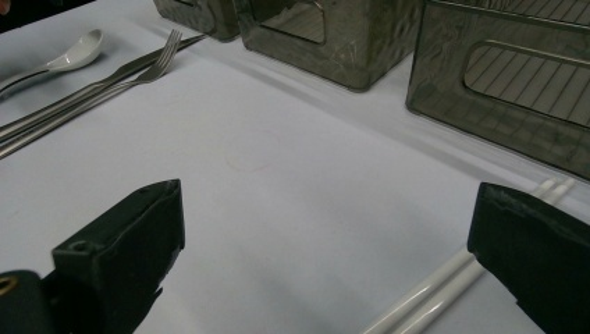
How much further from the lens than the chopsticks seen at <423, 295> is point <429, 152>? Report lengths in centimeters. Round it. Estimated 5 cm.
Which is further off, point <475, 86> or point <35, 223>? Farther: point <475, 86>
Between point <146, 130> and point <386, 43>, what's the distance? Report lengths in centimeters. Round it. Just about 20 cm.
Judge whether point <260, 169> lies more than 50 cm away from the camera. No
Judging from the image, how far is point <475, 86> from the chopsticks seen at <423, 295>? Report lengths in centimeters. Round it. About 17 cm.
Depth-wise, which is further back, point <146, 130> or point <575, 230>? The more distant is point <146, 130>.
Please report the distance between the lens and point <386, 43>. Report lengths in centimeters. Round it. Maybe 23 cm.
